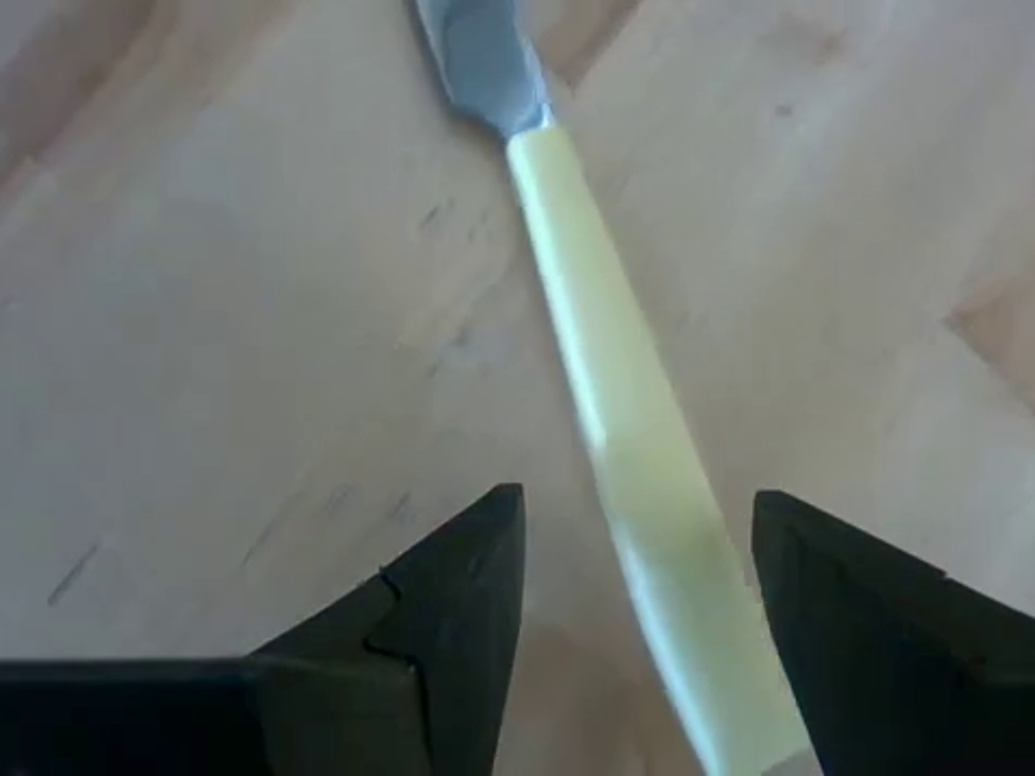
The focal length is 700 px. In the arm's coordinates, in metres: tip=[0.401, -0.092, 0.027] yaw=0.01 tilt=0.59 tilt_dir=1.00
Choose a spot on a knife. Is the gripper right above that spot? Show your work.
Knife: pixel (637, 462)
Going straight down, the gripper lands at: (623, 515)
Error right in the image ≈ 0.002 m
Error up in the image ≈ 0.009 m
Image right, in the arm's axes = (cos(yaw), sin(yaw)) = (cos(0.01), sin(0.01)) = (1.000, 0.010)
Image up, in the arm's axes = (-sin(yaw), cos(yaw)) = (-0.010, 1.000)
Move = error right × image right + error up × image up = 0.002 × (1.000, 0.010) + 0.009 × (-0.010, 1.000) = (0.002, 0.009) m
New position = tip + move = (0.401, -0.092) + (0.002, 0.009) = (0.403, -0.083) m
Distance to move = √(0.002² + 0.009²) = 0.009 m
Lined up (within 0.02 m)? 0.009 < 0.02, so yes
